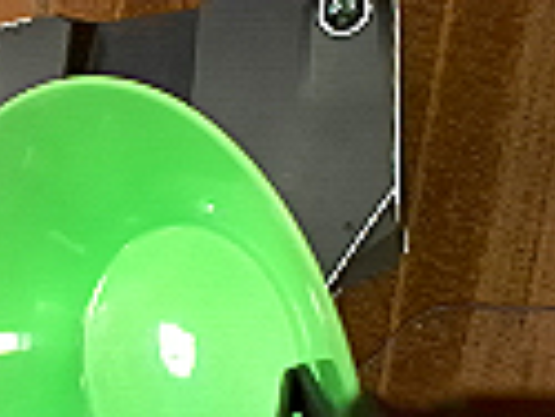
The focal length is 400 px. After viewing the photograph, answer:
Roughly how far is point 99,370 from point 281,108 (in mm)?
327

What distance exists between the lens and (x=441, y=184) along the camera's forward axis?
0.67m

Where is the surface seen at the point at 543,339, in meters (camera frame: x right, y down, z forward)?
(0.401, 0.199, 0.632)

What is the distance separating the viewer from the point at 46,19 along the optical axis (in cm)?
53.1

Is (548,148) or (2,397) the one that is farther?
(548,148)

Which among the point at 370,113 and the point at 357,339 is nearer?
the point at 370,113

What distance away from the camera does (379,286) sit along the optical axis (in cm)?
67.8

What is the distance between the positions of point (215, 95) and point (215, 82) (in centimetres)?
1.5

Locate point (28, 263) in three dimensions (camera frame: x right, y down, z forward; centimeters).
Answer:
(-11.1, 2.5, 17.3)

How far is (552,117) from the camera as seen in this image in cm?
63.7

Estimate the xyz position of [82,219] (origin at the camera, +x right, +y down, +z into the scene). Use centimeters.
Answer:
(-8.9, 0.5, 17.7)

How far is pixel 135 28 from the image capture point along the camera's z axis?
52.9 centimetres

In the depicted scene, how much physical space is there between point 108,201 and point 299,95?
0.30m

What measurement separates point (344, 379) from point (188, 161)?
9.2 centimetres

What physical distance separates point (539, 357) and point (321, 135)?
19.94 inches

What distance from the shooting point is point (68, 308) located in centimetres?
18.0

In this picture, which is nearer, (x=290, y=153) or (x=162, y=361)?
(x=162, y=361)

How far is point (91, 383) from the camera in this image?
17.6cm

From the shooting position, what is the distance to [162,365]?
6.45 inches

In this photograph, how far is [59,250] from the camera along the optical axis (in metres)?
0.18

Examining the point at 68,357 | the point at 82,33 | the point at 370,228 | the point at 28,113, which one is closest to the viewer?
the point at 28,113

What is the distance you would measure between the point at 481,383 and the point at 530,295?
0.16 meters

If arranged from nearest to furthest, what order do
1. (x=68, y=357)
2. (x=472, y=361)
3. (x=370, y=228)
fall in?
(x=68, y=357) → (x=370, y=228) → (x=472, y=361)
